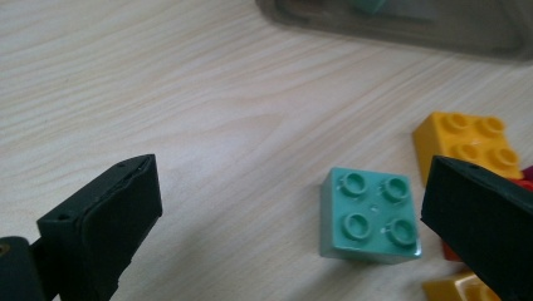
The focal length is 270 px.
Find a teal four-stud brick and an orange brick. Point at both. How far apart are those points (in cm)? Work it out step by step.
Teal four-stud brick: at (367, 217), depth: about 9.7 cm
Orange brick: at (469, 142), depth: about 12.0 cm
Offset across the image: about 6.1 cm
Depth offset = 12.0 - 9.7 = 2.3 cm
Straight-line distance = sqrt(offset across the image^2 + depth offset^2) = sqrt(6.1^2 + 2.3^2) = 6.5 cm
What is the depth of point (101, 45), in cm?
16.1
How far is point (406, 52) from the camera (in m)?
0.177
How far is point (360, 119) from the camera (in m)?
0.147
